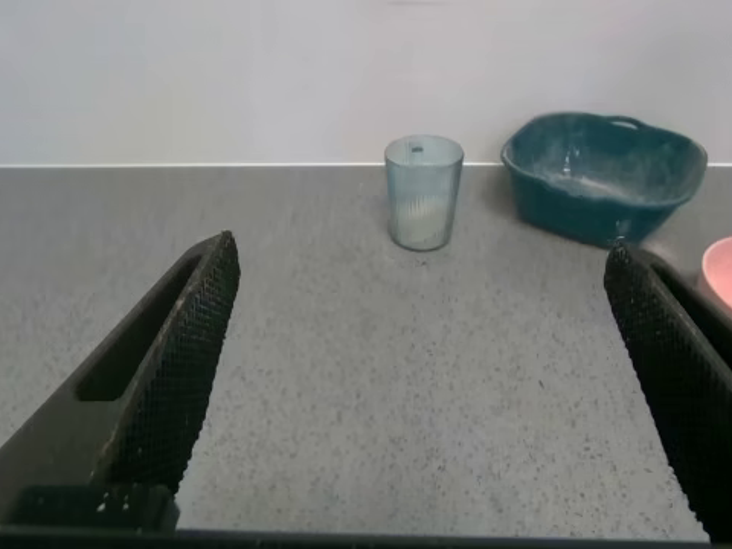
What's the depth of pixel column 336, row 281 in this frame? Answer in inches. Digits only. 20.9
Is pixel column 153, row 351 out past 1.5 inches from the camera? yes
Is the gap between the camera and pixel column 388, row 423 smaller than 34 inches? yes
Which is closer to where the photo was taken from, pixel column 653, row 215 or pixel column 99, row 205? pixel column 653, row 215
what depth is pixel column 51, row 89 at
Answer in inches. Digits only. 27.8
What distance is there between pixel column 388, row 423 and pixel column 99, row 205? Answer in inches. Digits only. 20.4
How far back from the lens is pixel column 102, row 226? Answer in inches. Digits only. 24.9
